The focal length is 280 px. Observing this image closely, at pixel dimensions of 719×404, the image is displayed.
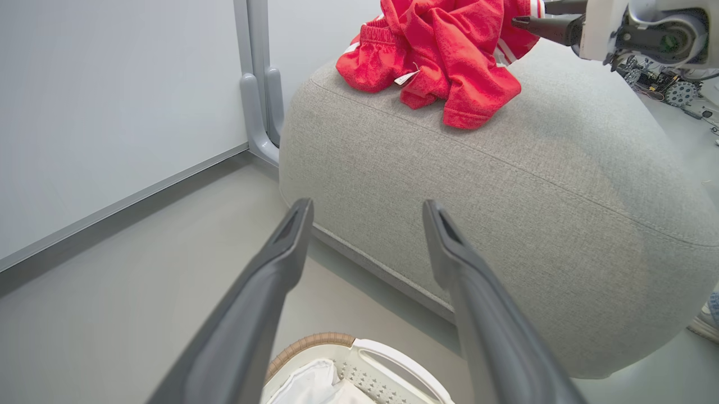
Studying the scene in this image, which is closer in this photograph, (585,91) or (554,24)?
(554,24)

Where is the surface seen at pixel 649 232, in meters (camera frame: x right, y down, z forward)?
(0.272, 0.016, 0.248)

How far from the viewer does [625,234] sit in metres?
0.25

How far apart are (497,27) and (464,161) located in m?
0.16

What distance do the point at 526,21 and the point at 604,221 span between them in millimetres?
244

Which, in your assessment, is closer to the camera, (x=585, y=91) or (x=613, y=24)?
(x=613, y=24)

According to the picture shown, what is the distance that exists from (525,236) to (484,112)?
5.28 inches

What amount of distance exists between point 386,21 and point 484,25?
10.9 cm

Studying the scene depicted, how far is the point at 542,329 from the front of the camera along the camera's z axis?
309 mm

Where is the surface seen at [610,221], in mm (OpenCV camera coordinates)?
(241, 6, 258)

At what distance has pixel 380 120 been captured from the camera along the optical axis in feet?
1.03

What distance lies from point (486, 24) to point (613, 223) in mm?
241

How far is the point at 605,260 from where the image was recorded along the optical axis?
0.855 feet

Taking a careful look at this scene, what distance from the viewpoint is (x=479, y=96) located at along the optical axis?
0.910ft

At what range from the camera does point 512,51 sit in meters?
0.35

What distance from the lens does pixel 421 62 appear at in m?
0.31

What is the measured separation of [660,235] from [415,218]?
9.15 inches

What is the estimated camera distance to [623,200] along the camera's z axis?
0.26 metres

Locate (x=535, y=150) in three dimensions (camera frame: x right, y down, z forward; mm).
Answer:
(183, -68, 286)

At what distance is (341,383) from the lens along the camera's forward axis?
302mm

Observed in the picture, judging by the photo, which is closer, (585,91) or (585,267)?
(585,267)
